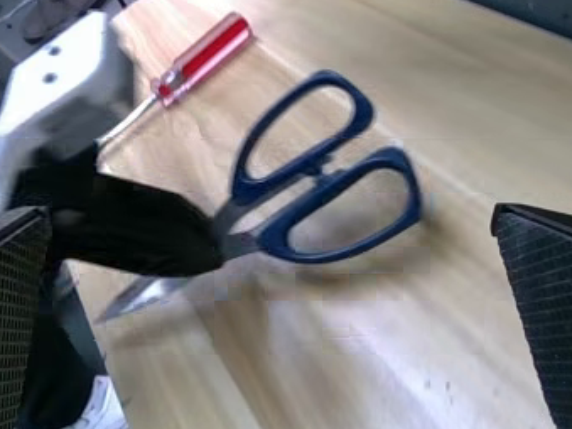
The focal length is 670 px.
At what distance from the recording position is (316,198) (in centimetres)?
32.4

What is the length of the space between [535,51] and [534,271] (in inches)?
11.36

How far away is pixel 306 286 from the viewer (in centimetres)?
32.3

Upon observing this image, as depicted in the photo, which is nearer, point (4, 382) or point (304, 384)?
point (4, 382)

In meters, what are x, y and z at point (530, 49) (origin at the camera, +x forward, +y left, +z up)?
(0.358, -0.127, 0.086)

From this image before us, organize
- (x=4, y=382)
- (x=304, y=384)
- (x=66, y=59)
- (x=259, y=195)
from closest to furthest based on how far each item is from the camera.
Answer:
(x=4, y=382)
(x=66, y=59)
(x=304, y=384)
(x=259, y=195)

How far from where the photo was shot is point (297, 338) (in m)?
0.307

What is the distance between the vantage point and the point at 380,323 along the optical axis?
29.5cm

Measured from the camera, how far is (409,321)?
0.290 meters

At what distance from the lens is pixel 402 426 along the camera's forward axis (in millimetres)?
264

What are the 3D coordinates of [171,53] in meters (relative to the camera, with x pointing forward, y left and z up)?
(0.528, 0.093, 0.131)

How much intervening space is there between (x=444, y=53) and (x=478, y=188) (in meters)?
0.105

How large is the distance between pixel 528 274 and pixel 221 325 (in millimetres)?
241

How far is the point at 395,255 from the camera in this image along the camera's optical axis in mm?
313

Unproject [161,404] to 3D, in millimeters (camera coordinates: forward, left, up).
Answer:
(314, 59, -89)

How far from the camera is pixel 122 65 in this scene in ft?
0.786

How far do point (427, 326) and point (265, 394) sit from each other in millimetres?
75

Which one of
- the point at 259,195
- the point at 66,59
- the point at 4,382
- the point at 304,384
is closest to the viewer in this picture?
the point at 4,382

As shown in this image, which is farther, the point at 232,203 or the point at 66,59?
the point at 232,203

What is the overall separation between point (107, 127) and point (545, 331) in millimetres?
190

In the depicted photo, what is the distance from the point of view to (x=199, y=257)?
322 millimetres

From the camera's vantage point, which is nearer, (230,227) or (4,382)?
(4,382)

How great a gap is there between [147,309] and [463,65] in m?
0.217
